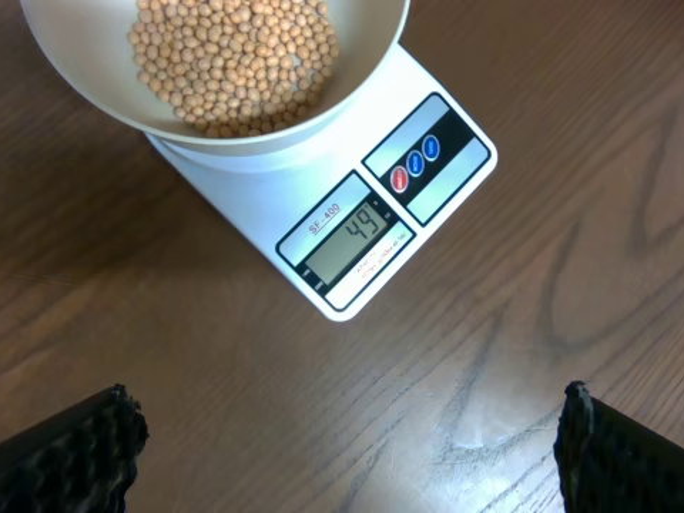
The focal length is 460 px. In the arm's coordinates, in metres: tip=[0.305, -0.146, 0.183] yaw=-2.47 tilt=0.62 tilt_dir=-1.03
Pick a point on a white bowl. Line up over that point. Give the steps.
White bowl: pixel (80, 27)
Spot straight below the gripper: (322, 361)
Gap right in the picture: about -0.121 m
Gap up in the picture: about 0.158 m
Picture right, in the arm's axes = (cos(yaw), sin(yaw)) = (cos(-2.47), sin(-2.47)) = (-0.783, -0.622)
Picture up, in the arm's axes = (-sin(yaw), cos(yaw)) = (0.622, -0.783)
Move = gap right * picture right + gap up * picture up = -0.121 * (-0.783, -0.622) + 0.158 * (0.622, -0.783) = (0.193, -0.048) m
Target = tip + move = (0.305, -0.146) + (0.193, -0.048) = (0.498, -0.194) m
Distance to move = sqrt(0.193^2 + (-0.048)^2) = 0.199 m
Lined up before moving (within 0.02 m)? 0.199 >= 0.02, so no
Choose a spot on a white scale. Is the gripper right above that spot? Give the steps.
White scale: pixel (352, 194)
Spot straight below the gripper: (322, 361)
Gap right in the picture: about 0.016 m
Gap up in the picture: about 0.099 m
Picture right, in the arm's axes = (cos(yaw), sin(yaw)) = (cos(-2.47), sin(-2.47)) = (-0.783, -0.622)
Picture up, in the arm's axes = (-sin(yaw), cos(yaw)) = (0.622, -0.783)
Move = gap right * picture right + gap up * picture up = 0.016 * (-0.783, -0.622) + 0.099 * (0.622, -0.783) = (0.049, -0.087) m
Target = tip + move = (0.305, -0.146) + (0.049, -0.087) = (0.354, -0.233) m
Distance to move = sqrt(0.049^2 + (-0.087)^2) = 0.100 m
Lined up (within 0.02 m)? 0.100 >= 0.02, so no
